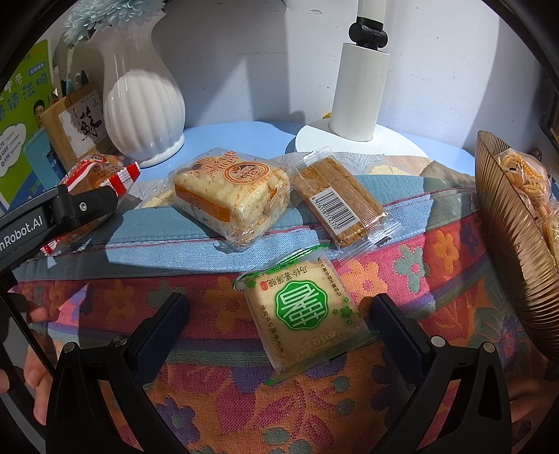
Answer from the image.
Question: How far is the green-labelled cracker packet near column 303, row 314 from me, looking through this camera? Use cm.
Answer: 8.6 cm

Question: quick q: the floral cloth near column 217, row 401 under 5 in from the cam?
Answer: Yes

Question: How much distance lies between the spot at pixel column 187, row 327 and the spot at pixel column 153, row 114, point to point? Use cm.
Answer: 18.1 cm

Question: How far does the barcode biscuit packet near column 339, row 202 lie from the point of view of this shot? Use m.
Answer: 0.122 m

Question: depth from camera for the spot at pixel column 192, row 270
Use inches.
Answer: 4.6 in

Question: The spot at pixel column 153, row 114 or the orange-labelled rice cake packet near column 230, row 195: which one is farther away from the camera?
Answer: The spot at pixel column 153, row 114

